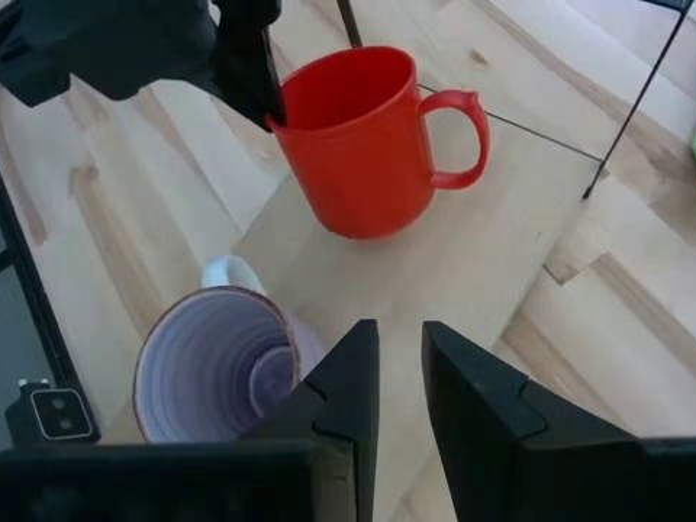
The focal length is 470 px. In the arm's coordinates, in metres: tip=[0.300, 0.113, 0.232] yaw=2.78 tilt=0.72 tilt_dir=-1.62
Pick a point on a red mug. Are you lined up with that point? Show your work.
Red mug: pixel (361, 138)
Spot straight below the gripper: (473, 390)
Error right in the image ~ -0.039 m
Error up in the image ~ 0.115 m
Image right, in the arm's axes = (cos(yaw), sin(yaw)) = (cos(2.78), sin(2.78)) = (-0.935, 0.354)
Image up, in the arm's axes = (-sin(yaw), cos(yaw)) = (-0.354, -0.935)
Move = error right * image right + error up * image up = -0.039 * (-0.935, 0.354) + 0.115 * (-0.354, -0.935) = (-0.004, -0.121) m
Target = tip + move = (0.300, 0.113) + (-0.004, -0.121) = (0.296, -0.008) m
Length of the move = sqrt((-0.004)**2 + (-0.121)**2) = 0.121 m
Lined up (within 0.02 m)? 0.121 >= 0.02, so no
